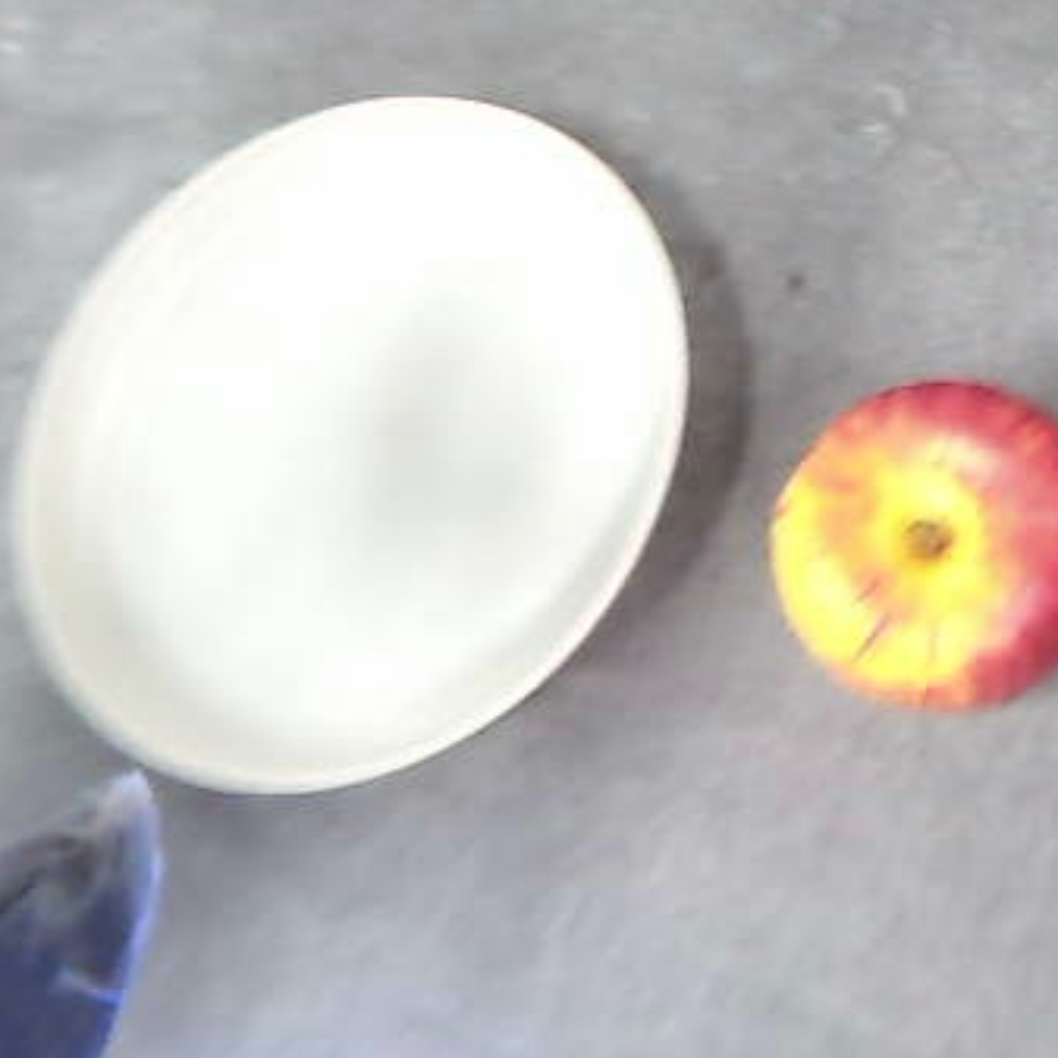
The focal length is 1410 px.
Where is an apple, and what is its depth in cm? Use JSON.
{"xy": [940, 538], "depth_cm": 28.7}
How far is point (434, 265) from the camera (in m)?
0.420
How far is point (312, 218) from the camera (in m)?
0.432
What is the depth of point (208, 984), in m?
0.374
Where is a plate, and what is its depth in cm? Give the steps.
Pixel: (359, 434)
Edges: (81, 712), (616, 177)
Size in pixels = sqrt((616 - 81)^2 + (712 - 177)^2) = 757 px
Actual size: about 20.4 cm
Depth = focal length * actual size / size in pixels = 1410 * 20.4 / 757 = 38.0 cm
